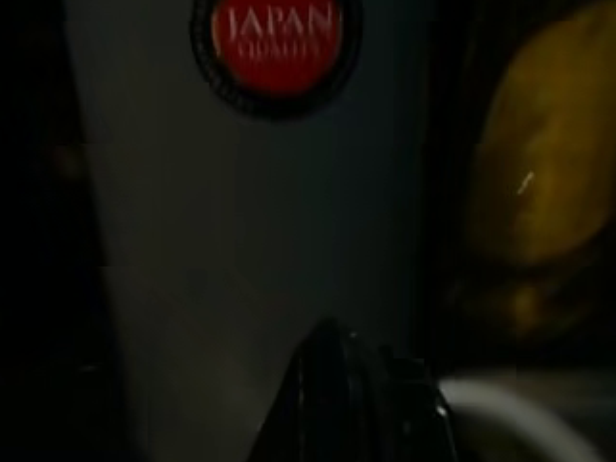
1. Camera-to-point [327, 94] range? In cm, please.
22.0 cm
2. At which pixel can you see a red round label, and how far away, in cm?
[277, 25], 21.1 cm
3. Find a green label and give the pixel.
There isn't a green label in this view.
